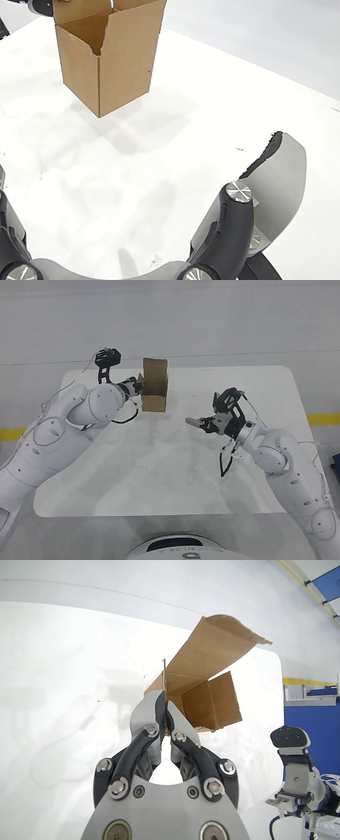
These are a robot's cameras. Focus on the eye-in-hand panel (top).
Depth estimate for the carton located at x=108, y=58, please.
0.235 metres.
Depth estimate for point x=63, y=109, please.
0.370 metres.
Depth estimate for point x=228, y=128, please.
0.345 metres.
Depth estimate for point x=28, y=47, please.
0.467 metres.
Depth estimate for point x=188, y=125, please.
0.348 metres.
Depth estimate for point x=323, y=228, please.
0.276 metres.
